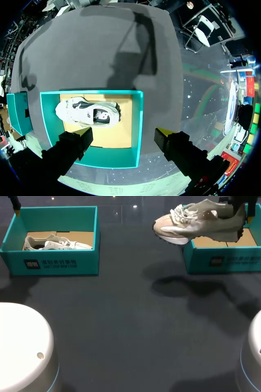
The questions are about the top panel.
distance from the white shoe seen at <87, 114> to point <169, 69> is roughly 41.5 centimetres
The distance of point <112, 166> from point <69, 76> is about 43.4 centimetres.
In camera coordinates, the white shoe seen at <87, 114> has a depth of 26.9 centimetres.
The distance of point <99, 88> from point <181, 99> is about 42.3 centimetres.
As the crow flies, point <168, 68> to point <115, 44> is 28.4 centimetres.
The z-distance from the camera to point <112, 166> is 26.0 centimetres.
